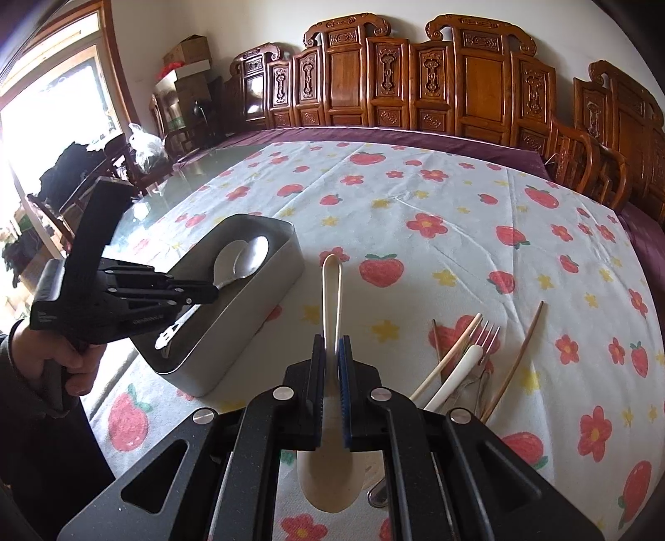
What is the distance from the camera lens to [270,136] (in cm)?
126.0

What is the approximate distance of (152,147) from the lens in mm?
1367

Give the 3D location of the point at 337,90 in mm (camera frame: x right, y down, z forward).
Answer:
(36, -1017, 1094)

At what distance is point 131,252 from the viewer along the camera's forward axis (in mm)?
429

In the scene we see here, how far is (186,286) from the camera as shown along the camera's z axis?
0.672 ft

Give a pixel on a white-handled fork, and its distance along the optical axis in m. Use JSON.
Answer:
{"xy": [470, 361], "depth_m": 0.177}

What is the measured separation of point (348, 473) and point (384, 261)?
0.23 m

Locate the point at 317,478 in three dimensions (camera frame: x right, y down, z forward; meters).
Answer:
(-0.007, 0.099, 0.101)

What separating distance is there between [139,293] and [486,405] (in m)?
0.28

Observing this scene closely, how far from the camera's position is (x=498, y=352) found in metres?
0.19

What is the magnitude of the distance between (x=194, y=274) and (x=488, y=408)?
1.130ft

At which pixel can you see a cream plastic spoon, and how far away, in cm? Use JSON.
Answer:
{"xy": [333, 286], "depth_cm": 15.9}

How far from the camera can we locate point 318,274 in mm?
291

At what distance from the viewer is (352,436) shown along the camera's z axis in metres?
0.07

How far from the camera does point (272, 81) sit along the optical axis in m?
1.24

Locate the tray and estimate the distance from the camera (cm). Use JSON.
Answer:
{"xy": [274, 275], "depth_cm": 25.0}

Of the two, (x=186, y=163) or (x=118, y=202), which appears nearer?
(x=118, y=202)

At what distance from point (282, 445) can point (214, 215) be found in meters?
0.47

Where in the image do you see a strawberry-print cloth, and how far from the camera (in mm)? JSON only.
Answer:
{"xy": [436, 200], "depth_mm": 365}

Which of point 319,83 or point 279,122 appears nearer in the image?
point 319,83

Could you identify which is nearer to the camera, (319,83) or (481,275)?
(481,275)
